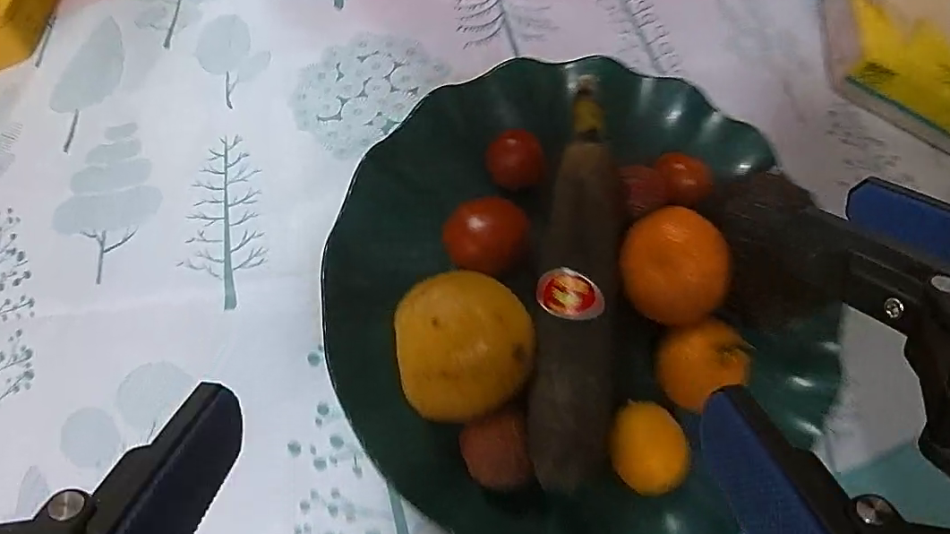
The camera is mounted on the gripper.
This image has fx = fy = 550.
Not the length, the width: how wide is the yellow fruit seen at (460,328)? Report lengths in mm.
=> 50 millimeters
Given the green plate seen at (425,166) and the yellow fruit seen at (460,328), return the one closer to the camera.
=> the yellow fruit
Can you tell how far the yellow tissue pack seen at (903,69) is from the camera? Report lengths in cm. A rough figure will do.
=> 27 centimeters
